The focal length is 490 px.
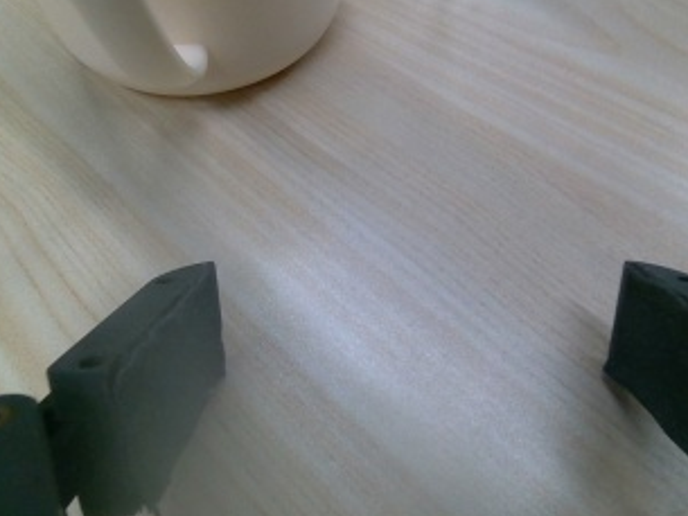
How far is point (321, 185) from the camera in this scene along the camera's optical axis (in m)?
0.12

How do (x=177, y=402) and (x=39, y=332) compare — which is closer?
(x=177, y=402)

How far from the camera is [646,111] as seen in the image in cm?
13.1

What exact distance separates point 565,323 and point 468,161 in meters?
0.05

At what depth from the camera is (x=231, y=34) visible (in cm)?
11.9

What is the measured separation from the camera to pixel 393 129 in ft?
0.43

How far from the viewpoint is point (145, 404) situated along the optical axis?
6.7cm

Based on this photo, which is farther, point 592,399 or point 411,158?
point 411,158

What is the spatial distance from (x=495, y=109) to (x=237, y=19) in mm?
71

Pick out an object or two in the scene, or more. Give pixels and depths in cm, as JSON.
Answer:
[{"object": "mug", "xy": [201, 34], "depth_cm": 11.6}]

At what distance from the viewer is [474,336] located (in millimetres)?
103

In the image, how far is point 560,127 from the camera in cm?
13.0

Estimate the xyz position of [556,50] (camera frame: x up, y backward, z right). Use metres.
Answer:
(0.063, -0.145, 0.064)

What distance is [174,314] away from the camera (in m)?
0.07

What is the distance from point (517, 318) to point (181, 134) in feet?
0.32

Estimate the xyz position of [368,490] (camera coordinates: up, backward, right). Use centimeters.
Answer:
(-4.3, -9.0, 0.5)

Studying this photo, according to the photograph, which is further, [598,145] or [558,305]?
[598,145]

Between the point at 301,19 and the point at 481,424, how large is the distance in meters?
0.11
